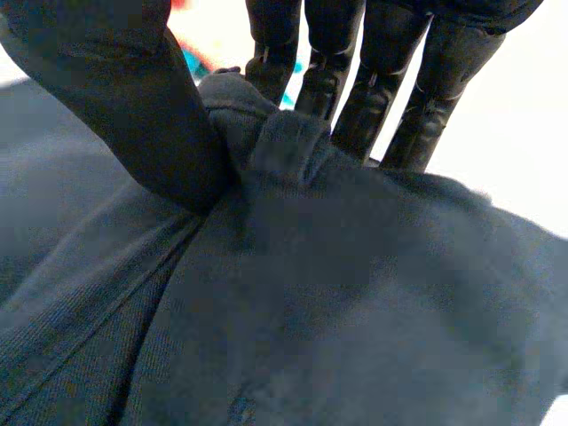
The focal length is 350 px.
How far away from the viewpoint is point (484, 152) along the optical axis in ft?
1.670

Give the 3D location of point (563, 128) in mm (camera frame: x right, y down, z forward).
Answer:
(363, -105, 445)

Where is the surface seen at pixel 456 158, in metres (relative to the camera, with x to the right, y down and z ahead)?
(0.270, -0.080, 0.535)

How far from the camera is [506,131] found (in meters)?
0.487

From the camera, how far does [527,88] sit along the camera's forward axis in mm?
464

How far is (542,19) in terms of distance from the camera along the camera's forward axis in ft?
1.455

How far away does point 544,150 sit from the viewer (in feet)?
1.511

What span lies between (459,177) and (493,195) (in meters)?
0.054

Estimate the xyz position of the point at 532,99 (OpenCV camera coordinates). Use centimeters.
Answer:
(33.5, -14.7, 46.2)

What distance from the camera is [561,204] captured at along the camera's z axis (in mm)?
457

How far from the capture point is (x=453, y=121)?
529 millimetres

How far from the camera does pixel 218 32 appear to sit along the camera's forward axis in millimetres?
378

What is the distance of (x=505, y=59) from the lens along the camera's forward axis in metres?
0.475

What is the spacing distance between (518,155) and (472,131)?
0.231ft
